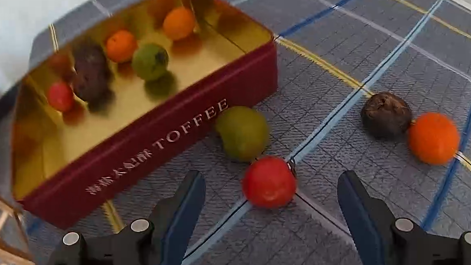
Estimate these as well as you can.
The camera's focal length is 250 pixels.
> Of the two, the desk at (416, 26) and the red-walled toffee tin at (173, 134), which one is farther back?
The desk.
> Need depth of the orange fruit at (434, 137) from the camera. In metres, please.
0.15 m.
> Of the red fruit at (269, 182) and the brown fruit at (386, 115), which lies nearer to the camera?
The red fruit.
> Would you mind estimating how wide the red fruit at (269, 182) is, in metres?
0.03 m.
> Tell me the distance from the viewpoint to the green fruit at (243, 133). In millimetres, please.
155 mm.
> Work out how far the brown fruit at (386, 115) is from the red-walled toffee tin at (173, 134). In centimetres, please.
15 cm.
